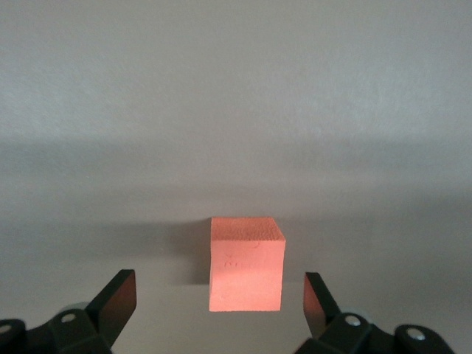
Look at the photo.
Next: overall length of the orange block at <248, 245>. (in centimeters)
Around 8.0 centimeters
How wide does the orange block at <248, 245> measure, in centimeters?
Around 5.6 centimeters
